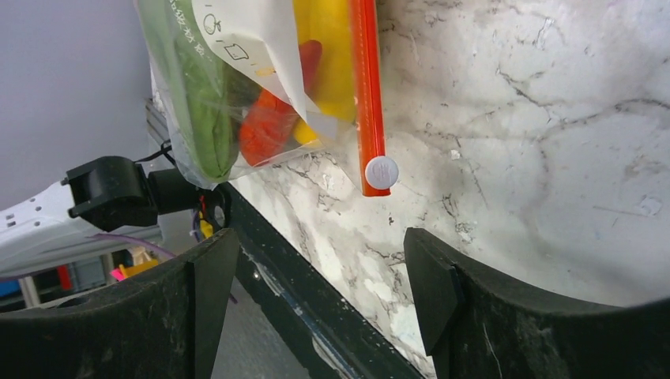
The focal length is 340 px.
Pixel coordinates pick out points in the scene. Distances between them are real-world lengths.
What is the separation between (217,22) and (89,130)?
2.086 feet

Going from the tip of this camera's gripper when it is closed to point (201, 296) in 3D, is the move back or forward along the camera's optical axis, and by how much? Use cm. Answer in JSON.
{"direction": "back", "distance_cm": 4.3}

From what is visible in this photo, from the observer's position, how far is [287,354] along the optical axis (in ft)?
1.274

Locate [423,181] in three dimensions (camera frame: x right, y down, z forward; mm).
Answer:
(51, -6, 204)

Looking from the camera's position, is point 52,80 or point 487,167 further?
point 52,80

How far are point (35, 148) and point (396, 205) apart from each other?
2.259ft

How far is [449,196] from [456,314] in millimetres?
111

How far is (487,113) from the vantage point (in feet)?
0.548

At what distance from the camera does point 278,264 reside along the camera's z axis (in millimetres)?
371

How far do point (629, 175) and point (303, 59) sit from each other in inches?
5.78

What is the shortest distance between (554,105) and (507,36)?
38mm

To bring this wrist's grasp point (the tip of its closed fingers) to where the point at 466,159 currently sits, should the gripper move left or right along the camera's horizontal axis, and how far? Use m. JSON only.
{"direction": "right", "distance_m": 0.075}

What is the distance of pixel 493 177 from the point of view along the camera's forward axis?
0.170 m

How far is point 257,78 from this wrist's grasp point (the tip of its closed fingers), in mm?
88

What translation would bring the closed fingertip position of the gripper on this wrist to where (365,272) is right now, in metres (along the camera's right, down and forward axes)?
(0.028, 0.043, 0.111)

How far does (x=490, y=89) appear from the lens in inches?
6.44

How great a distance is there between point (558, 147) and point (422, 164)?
0.072 metres

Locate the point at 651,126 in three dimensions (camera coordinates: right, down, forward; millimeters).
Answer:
(113, -24, 122)

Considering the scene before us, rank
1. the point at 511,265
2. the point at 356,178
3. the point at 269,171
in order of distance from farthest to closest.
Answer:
the point at 269,171, the point at 356,178, the point at 511,265

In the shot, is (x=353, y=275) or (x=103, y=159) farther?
(x=103, y=159)

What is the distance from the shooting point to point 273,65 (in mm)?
165

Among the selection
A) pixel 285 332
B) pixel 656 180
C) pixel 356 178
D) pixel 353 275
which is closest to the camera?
pixel 656 180

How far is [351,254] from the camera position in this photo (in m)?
0.269

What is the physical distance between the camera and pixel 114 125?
2.155 feet

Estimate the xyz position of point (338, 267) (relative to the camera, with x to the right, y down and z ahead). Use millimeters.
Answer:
(1, 63, 285)

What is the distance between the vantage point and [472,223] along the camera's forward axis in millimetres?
184

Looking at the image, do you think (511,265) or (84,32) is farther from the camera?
(84,32)
